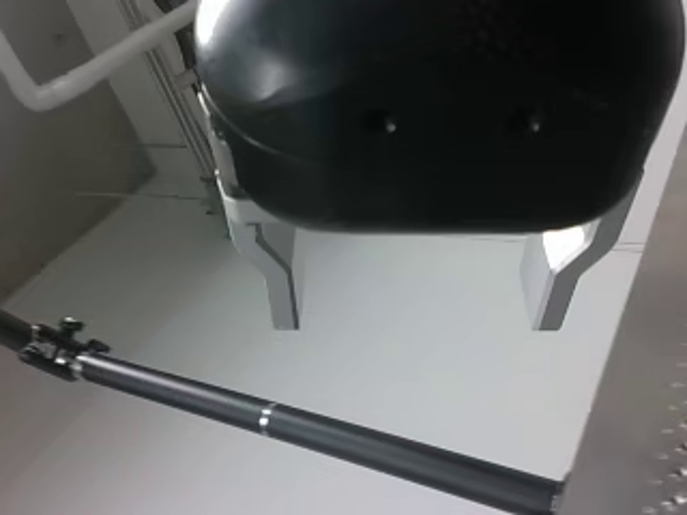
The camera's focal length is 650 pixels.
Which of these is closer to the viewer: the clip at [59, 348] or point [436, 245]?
clip at [59, 348]

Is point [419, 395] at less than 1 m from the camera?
No.

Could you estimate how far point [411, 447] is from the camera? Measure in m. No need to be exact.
0.5

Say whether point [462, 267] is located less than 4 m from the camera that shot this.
Yes.

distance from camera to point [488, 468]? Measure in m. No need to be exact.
0.5

